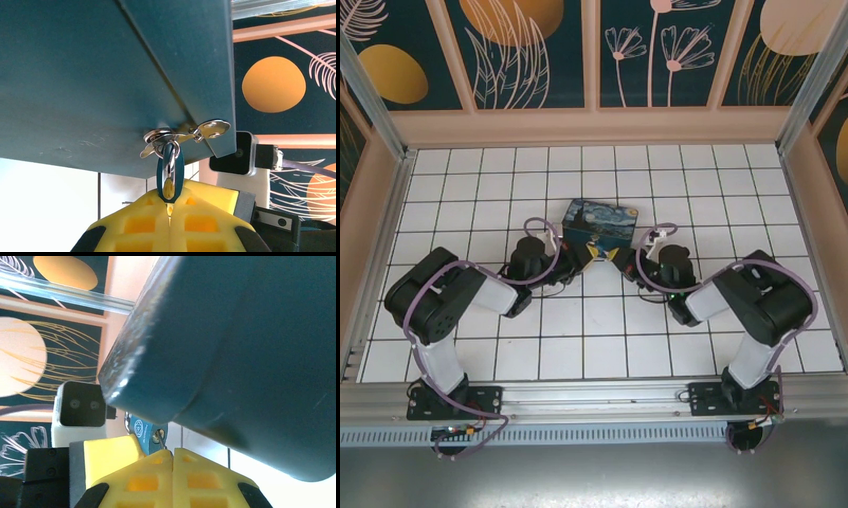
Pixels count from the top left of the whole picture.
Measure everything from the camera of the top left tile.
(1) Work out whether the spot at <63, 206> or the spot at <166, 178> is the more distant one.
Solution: the spot at <63, 206>
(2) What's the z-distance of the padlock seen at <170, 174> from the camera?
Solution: roughly 8.8 cm
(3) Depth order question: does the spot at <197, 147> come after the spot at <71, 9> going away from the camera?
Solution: yes
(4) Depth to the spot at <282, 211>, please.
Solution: roughly 61.3 cm
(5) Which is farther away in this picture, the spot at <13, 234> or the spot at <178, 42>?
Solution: the spot at <13, 234>
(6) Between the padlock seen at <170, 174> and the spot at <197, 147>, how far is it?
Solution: roughly 5.0 cm
